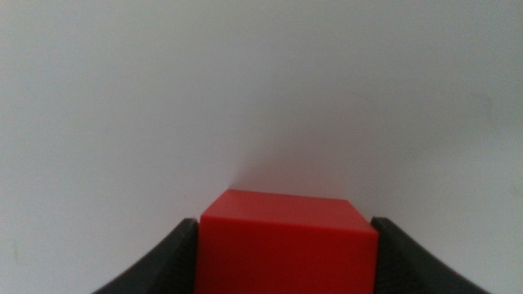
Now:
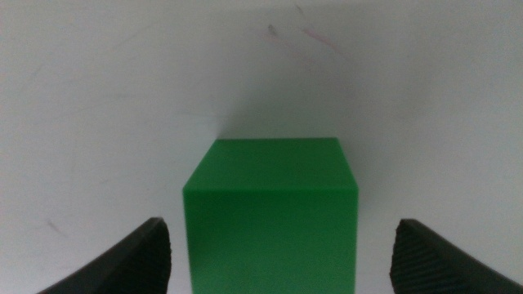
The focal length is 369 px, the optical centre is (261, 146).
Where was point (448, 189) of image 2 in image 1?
out of view
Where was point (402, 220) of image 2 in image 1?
on the gripper
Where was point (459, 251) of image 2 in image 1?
on the gripper
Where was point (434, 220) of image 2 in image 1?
out of view
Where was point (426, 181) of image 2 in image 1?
out of view
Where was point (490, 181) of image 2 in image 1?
out of view
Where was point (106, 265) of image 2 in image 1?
on the gripper
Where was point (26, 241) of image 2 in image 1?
out of view
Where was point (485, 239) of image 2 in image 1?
out of view
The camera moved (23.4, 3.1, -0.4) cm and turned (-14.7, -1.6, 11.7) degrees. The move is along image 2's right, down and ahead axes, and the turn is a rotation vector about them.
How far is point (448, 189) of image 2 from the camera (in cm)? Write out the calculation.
Match in image 1: out of view, so can't triangulate
Estimated depth: about 16.4 cm
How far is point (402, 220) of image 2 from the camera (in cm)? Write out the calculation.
Match in image 1: it moves with the camera, so can't triangulate
Estimated depth: about 11.7 cm
